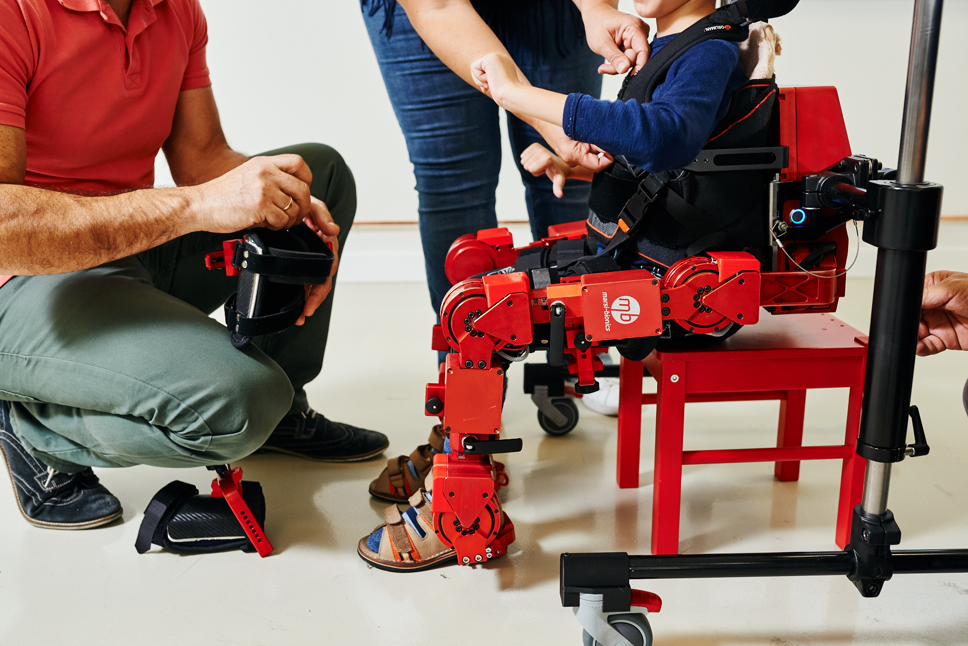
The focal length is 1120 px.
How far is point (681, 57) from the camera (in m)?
1.287
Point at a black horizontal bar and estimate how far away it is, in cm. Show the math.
Position in the image: (740, 566)
Edges: (628, 568), (853, 562)
Size in pixels = √((853 - 628)² + (568 - 562)²) = 225 px
Physical size ≈ 23.8 cm
Distance = focal length · physical size / size in pixels = 1120 · 23.8 / 225 = 118.5 cm
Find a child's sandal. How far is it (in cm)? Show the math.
Position in the image: (417, 471)
Edges: (370, 483), (499, 462)
Size in pixels = √((499 - 370)² + (483 - 462)²) = 131 px
Physical size ≈ 17.9 cm
Distance = focal length · physical size / size in pixels = 1120 · 17.9 / 131 = 153.0 cm
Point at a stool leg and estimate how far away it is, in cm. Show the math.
Position in the image: (669, 458)
Edges: (663, 553), (673, 363)
Size in pixels = √((673 - 663)² + (553 - 363)²) = 190 px
Physical size ≈ 23.1 cm
Distance = focal length · physical size / size in pixels = 1120 · 23.1 / 190 = 136.2 cm
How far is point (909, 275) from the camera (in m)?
1.085
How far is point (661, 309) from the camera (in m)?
1.274
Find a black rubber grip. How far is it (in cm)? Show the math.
Position in the image: (491, 446)
Edges: (464, 447), (521, 446)
Size in pixels = √((521 - 464)² + (447 - 446)²) = 57 px
Physical size ≈ 6.7 cm
Distance = focal length · physical size / size in pixels = 1120 · 6.7 / 57 = 131.6 cm
